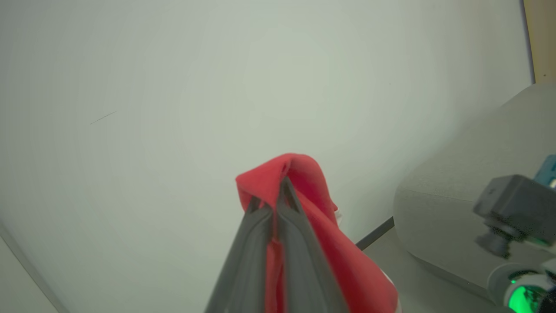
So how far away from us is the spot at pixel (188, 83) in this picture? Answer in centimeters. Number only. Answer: 63.1
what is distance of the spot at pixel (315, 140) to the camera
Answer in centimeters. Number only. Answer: 77.8
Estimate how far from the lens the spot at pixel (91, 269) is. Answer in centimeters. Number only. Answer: 55.7
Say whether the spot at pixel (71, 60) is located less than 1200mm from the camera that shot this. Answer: Yes.
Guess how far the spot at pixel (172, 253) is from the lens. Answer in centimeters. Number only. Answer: 62.9
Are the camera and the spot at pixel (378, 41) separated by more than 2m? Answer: No.
